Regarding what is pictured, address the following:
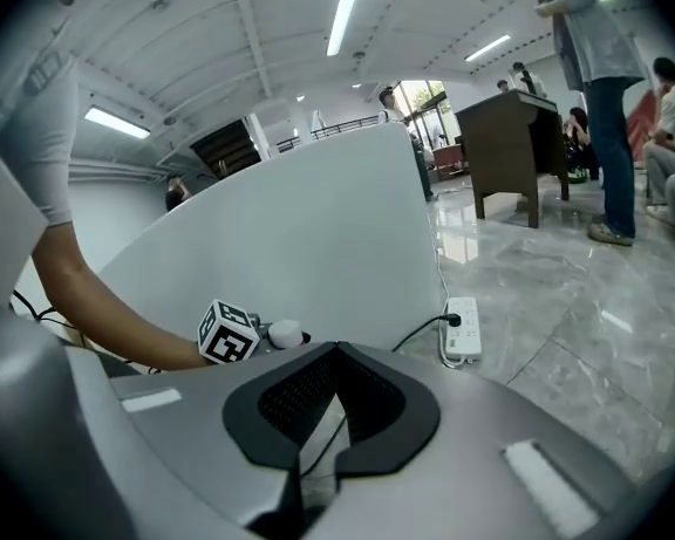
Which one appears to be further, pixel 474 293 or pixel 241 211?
pixel 474 293

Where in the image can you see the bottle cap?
[286,333]

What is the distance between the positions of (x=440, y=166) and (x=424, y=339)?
4.616 meters

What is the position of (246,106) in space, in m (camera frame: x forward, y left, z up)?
(2.273, 1.703, 2.984)

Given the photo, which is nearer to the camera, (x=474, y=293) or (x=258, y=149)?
(x=474, y=293)

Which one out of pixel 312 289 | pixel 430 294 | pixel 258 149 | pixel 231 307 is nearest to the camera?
pixel 231 307

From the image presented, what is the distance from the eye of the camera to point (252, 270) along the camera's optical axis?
13.88 inches

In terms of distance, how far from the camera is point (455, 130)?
4.236m

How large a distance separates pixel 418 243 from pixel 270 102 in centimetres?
391.2

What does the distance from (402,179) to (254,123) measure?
4218 millimetres

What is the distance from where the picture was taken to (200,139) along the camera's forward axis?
261.2cm

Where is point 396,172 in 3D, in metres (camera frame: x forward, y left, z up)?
(0.329, -0.125, 0.204)

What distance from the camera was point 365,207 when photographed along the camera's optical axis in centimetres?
34.7

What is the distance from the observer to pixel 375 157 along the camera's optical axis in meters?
0.311

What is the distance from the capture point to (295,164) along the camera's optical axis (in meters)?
0.295

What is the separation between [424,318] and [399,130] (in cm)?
49.2

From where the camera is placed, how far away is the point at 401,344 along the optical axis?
483mm

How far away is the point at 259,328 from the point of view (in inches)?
12.34
